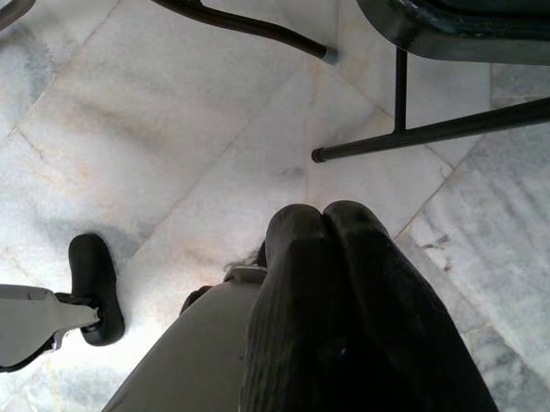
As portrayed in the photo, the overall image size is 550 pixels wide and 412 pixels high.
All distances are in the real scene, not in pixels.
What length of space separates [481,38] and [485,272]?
0.523 metres

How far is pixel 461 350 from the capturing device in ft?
0.209

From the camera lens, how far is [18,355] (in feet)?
1.348

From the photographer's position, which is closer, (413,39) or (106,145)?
(413,39)

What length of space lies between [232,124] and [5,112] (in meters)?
0.411

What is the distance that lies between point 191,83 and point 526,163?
0.589 meters

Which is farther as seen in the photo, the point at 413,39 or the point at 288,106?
the point at 288,106

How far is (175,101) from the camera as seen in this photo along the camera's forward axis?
649 millimetres

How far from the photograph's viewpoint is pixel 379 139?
1.676ft

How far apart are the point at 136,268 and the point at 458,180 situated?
57.6 centimetres

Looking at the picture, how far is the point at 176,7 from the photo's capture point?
1.582 ft

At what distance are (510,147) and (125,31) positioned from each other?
696 mm

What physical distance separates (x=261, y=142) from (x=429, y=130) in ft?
0.950

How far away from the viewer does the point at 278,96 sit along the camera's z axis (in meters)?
0.639

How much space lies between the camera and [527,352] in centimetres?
63.4

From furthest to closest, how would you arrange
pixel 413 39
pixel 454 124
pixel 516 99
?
pixel 516 99
pixel 454 124
pixel 413 39

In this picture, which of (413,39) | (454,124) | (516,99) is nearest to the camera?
(413,39)

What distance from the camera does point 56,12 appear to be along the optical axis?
661 mm

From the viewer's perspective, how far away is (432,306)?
0.065 meters

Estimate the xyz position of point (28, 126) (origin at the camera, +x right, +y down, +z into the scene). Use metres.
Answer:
(-0.439, -0.143, 0.669)

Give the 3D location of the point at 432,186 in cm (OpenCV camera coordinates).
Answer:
(26.9, -3.3, 63.5)

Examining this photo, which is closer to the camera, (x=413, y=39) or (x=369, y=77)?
(x=413, y=39)

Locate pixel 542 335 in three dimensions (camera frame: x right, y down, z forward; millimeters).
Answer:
(454, 220, 631)
